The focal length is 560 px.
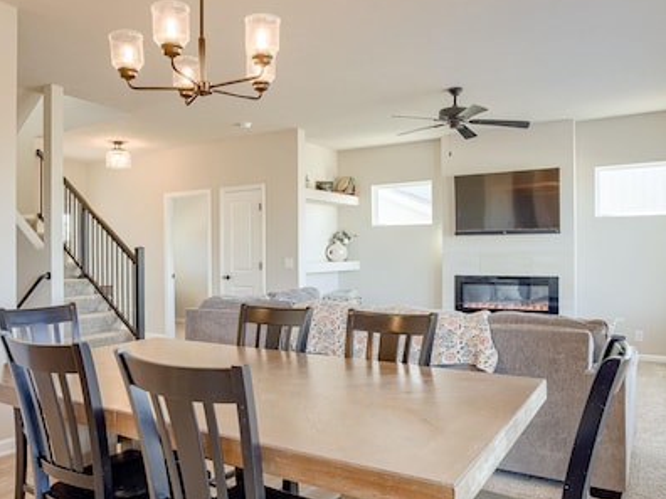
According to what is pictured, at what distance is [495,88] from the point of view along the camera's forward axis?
17.8 feet

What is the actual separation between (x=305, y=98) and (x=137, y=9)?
2262 mm

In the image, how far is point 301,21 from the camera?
149 inches

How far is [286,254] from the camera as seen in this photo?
6.87 meters

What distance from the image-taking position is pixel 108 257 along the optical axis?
647cm

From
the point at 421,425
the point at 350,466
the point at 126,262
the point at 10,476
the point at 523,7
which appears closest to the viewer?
the point at 350,466

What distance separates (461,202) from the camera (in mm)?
7314

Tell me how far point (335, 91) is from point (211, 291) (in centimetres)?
360

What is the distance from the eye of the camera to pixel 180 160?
777 centimetres

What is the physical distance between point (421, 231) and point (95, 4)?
5.32m

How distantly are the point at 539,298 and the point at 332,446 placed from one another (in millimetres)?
6218

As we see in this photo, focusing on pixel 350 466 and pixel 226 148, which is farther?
pixel 226 148

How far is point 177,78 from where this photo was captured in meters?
2.72

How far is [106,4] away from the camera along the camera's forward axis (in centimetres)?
340

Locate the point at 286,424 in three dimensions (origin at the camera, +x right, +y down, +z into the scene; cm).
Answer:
(-12, 45, 142)

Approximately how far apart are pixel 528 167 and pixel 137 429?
6471 millimetres

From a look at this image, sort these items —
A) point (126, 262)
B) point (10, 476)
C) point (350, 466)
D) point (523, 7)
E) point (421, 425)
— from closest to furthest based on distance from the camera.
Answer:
point (350, 466), point (421, 425), point (10, 476), point (523, 7), point (126, 262)

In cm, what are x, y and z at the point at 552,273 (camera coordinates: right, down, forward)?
(257, 29, 691)

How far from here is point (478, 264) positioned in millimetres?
7305

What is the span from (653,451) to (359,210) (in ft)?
17.0

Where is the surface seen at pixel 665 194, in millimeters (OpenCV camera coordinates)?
(3674, -609, 6663)

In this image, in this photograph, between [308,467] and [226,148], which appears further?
[226,148]
